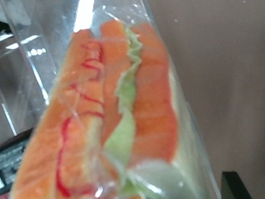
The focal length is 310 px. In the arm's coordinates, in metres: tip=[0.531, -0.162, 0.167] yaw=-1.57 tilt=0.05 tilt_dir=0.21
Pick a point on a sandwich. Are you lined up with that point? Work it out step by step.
Sandwich: at (114, 133)
Where the gripper would land: (150, 106)
Offset right in the picture ~ -0.001 m
Offset up in the picture ~ 0.040 m, ignoring height (the point only appears below the landing spot because of the viewpoint)
Picture right, in the arm's axes = (cos(yaw), sin(yaw)) = (cos(-1.57), sin(-1.57)) = (0.001, -1.000)
Picture up, in the arm's axes = (-sin(yaw), cos(yaw)) = (1.000, 0.001)
Move = offset right * picture right + offset up * picture up = -0.001 * (0.001, -1.000) + 0.040 * (1.000, 0.001) = (0.040, 0.001) m
New position = tip + move = (0.531, -0.162) + (0.040, 0.001) = (0.571, -0.161) m
Distance to move = sqrt(0.040**2 + 0.001**2) = 0.040 m
Lined up (within 0.02 m)? 0.040 >= 0.02, so no
